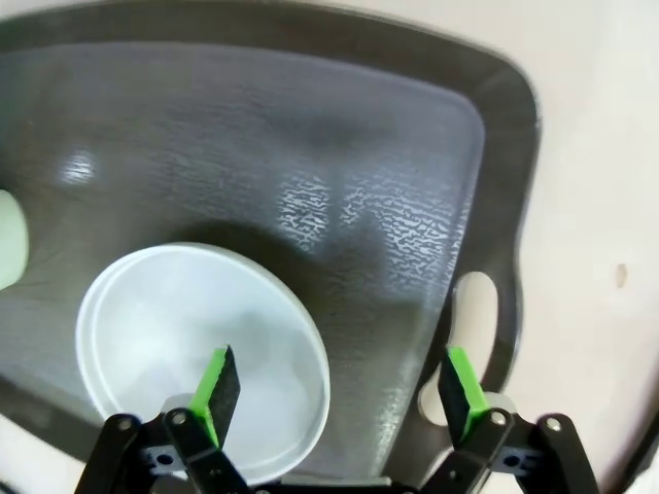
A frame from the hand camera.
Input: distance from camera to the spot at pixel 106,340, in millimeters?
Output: 148mm
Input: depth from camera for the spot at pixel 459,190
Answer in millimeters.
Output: 176mm
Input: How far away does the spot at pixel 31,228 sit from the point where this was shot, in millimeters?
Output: 186mm
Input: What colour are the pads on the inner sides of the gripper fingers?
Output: Bright green and black
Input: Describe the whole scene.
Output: A dark grey tray with a handle opening rests on a pale surface, and a round white bowl sits in it. A pale green object is partly visible at the left edge. Two black gripper fingers with green pads reach in from the bottom of the view.
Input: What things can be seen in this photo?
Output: A dark grey tray, a round white bowl, part of a pale green object, a pale surface and two gripper fingers are in view.
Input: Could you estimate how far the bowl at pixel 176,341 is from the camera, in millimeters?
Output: 169mm
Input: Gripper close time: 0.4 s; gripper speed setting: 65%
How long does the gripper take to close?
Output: The gripper takes 0.4 s to close.
